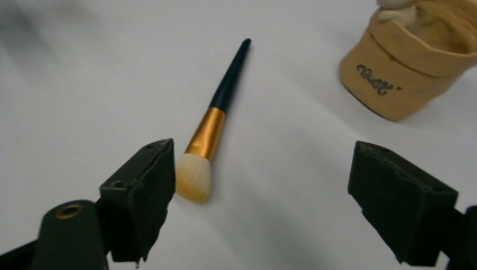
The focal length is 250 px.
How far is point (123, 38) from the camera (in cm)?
28.3
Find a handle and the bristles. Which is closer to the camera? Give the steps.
Handle: pixel (230, 75), depth ≈ 23.2 cm
Bristles: pixel (192, 179), depth ≈ 17.8 cm
Comparison: 17.8 < 23.2
Closer: bristles
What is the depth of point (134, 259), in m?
0.07
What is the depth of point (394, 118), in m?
0.21
